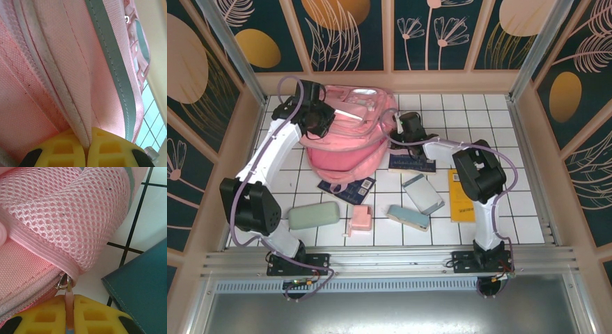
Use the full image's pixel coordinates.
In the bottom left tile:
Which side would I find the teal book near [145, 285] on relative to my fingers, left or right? right
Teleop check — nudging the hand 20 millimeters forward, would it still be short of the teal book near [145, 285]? yes
